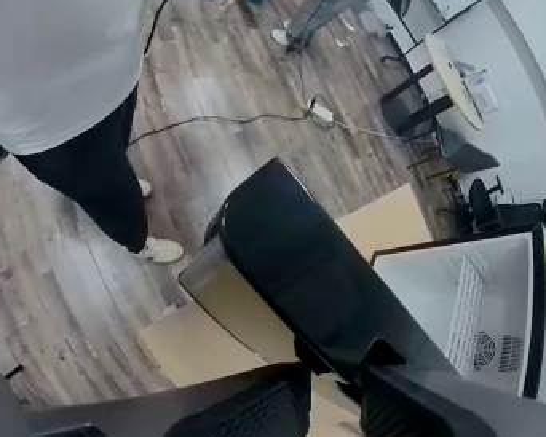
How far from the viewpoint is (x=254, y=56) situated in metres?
1.681

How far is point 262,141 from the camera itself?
5.076ft

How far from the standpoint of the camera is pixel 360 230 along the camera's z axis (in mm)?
710

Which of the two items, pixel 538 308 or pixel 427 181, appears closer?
pixel 538 308

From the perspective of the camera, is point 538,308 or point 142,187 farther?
point 142,187

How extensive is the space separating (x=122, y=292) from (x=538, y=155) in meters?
3.638

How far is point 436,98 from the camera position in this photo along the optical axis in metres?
2.460

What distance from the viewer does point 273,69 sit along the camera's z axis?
1.725 meters

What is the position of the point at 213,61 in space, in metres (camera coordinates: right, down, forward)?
(-0.440, -1.052, 1.534)

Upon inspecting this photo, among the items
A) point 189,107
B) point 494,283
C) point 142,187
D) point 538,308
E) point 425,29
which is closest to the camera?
point 538,308

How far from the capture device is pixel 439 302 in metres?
0.556

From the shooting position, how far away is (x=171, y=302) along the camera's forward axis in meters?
1.147

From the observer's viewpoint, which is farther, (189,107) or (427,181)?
(427,181)

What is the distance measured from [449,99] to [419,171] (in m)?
0.799

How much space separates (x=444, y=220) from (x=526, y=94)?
1.693 meters

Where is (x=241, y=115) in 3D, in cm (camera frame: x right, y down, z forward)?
(-21.3, -65.3, 152.8)

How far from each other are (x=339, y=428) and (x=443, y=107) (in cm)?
243.7

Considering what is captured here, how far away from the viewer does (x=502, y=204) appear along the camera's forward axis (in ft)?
6.257

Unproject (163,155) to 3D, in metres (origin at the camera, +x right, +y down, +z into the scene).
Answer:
(-0.588, -0.336, 1.287)

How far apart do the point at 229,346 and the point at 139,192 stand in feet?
1.787

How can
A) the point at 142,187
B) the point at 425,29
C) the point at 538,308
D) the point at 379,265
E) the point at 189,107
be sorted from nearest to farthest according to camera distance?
the point at 538,308 → the point at 379,265 → the point at 142,187 → the point at 189,107 → the point at 425,29

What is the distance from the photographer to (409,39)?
7.734 ft

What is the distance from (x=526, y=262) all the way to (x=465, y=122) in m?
2.820
